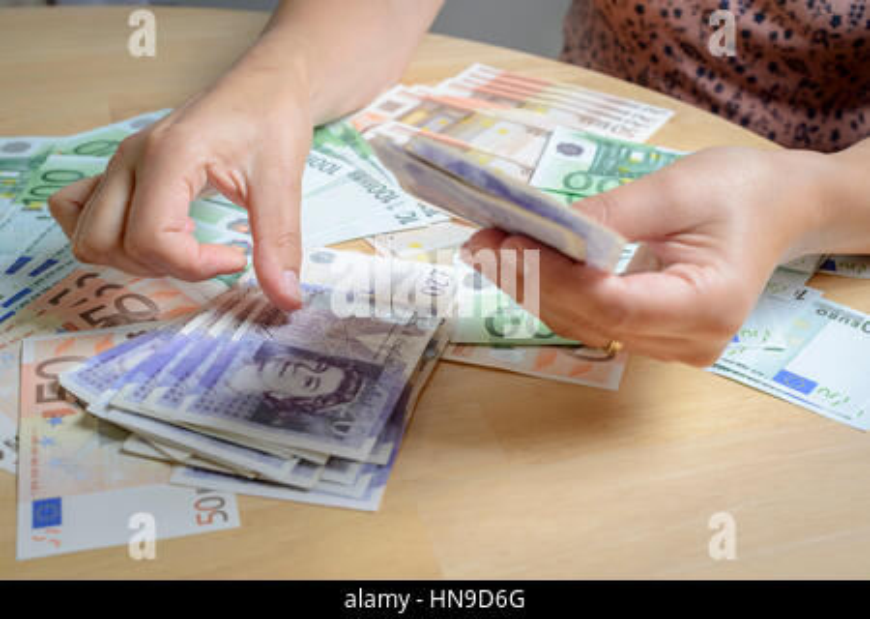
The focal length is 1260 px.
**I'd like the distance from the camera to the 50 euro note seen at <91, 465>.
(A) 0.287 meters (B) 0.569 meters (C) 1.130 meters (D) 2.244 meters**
B

